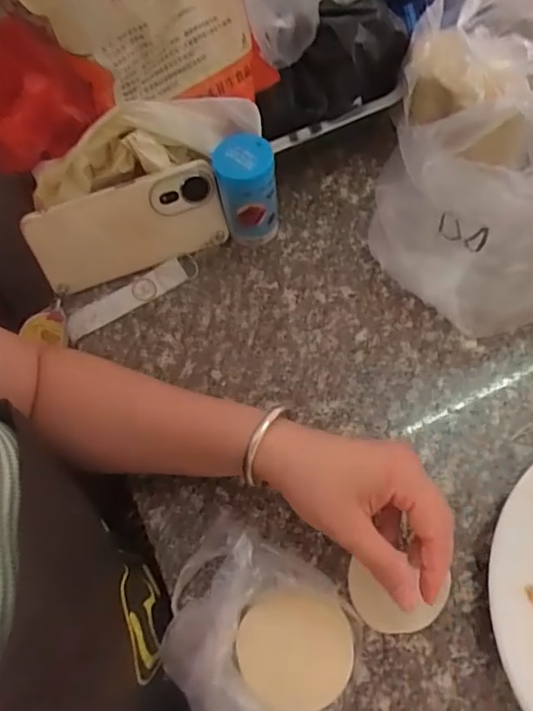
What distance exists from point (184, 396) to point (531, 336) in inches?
11.14

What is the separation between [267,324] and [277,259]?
0.068 metres

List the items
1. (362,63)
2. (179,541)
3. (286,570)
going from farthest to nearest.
(362,63) → (179,541) → (286,570)

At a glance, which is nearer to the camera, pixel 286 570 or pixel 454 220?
pixel 286 570

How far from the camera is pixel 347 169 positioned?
0.555m

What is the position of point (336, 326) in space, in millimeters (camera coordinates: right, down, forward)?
(59, -25, 481)

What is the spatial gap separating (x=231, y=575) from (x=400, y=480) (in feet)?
0.390

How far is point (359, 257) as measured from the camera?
51.0cm

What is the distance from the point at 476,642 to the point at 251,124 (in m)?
0.423

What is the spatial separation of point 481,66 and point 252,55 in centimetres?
19.6

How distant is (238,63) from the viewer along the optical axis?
494mm

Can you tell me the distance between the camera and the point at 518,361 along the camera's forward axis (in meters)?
0.452

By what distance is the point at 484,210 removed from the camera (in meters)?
0.410

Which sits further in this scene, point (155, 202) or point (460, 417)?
point (155, 202)

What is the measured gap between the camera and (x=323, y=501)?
325mm

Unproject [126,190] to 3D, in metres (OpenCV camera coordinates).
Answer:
(-0.117, -0.137, 0.475)

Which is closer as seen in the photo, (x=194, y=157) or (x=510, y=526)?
(x=510, y=526)

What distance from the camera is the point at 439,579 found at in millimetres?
324

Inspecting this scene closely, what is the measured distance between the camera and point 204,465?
1.184 ft

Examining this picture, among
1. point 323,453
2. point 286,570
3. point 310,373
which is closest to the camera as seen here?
point 323,453

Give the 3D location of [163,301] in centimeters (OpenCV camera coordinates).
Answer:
(-9.1, -4.8, 50.7)

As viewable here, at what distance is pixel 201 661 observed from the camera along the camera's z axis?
327mm

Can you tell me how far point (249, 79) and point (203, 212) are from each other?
4.89 inches
